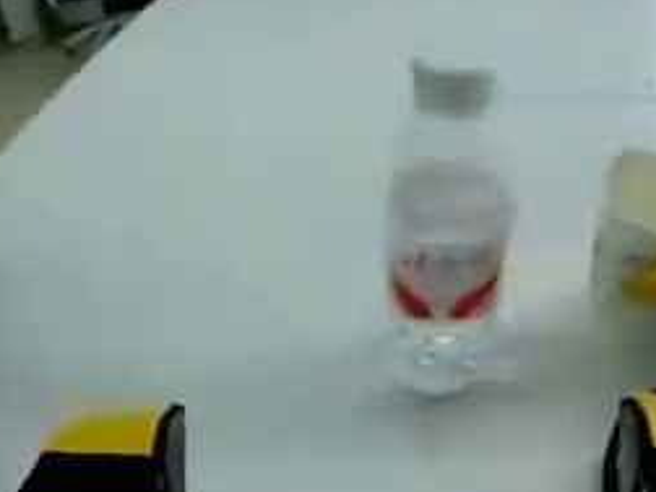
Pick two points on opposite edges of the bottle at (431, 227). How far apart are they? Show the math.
Real size ≈ 4.8 cm
Opposite edges: (387, 221), (506, 239)
Size in pixels = √((506 − 387)² + (239 − 221)²) = 120 px
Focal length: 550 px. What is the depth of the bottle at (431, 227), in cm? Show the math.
Depth = focal length × real size / size in pixels = 550 × 4.8 / 120 = 22.0 cm
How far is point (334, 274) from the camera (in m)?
0.351
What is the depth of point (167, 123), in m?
0.519
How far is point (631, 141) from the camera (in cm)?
47.9
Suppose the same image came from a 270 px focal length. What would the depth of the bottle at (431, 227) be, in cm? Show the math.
Depth = focal length × real size / size in pixels = 270 × 4.8 / 120 = 10.8 cm
